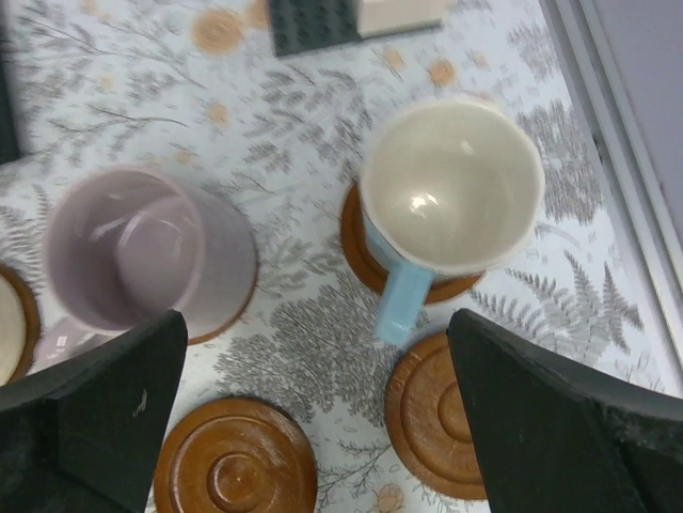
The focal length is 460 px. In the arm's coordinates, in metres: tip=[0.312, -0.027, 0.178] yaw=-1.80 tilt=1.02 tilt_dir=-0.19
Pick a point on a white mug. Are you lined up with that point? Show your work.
White mug: pixel (451, 181)
Going straight down, the gripper lands at: (334, 324)
Error right in the picture ≈ 0.074 m
Error up in the picture ≈ 0.086 m
Picture right, in the arm's axes = (cos(yaw), sin(yaw)) = (cos(-1.80), sin(-1.80)) = (-0.227, -0.974)
Picture up, in the arm's axes = (-sin(yaw), cos(yaw)) = (0.974, -0.227)
Move = error right × picture right + error up × picture up = 0.074 × (-0.227, -0.974) + 0.086 × (0.974, -0.227) = (0.067, -0.092) m
New position = tip + move = (0.312, -0.027) + (0.067, -0.092) = (0.379, -0.119) m
Length of the move = √(0.067² + (-0.092)²) = 0.114 m
Lined up (within 0.02 m)? 0.114 ≥ 0.02, so no
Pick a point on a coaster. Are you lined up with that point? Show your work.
Coaster: pixel (237, 459)
Going straight down, the gripper lands at: (334, 324)
Error right in the picture ≈ -0.065 m
Error up in the picture ≈ -0.089 m
Picture right, in the arm's axes = (cos(yaw), sin(yaw)) = (cos(-1.80), sin(-1.80)) = (-0.227, -0.974)
Picture up, in the arm's axes = (-sin(yaw), cos(yaw)) = (0.974, -0.227)
Move = error right × picture right + error up × picture up = -0.065 × (-0.227, -0.974) + (-0.089) × (0.974, -0.227) = (-0.072, 0.084) m
New position = tip + move = (0.312, -0.027) + (-0.072, 0.084) = (0.240, 0.057) m
Length of the move = √((-0.072)² + 0.084²) = 0.111 m
Lined up (within 0.02 m)? 0.111 ≥ 0.02, so no
